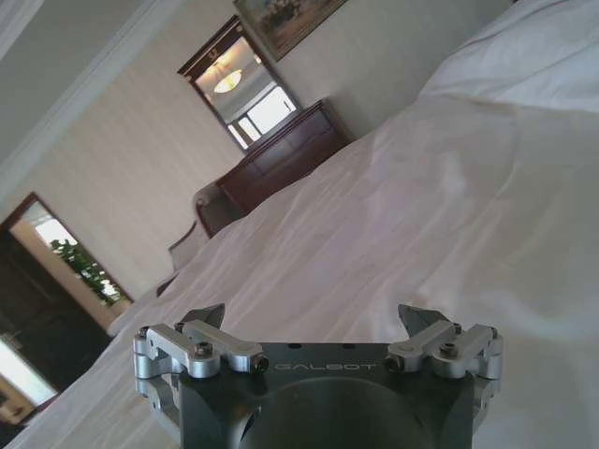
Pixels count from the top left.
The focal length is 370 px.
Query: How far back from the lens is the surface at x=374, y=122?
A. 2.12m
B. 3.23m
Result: B.
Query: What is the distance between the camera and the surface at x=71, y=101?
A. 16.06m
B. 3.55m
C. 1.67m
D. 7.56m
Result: B.
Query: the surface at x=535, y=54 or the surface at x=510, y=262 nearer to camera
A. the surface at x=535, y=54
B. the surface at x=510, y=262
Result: B.
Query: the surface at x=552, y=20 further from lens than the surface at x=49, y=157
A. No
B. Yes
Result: A.
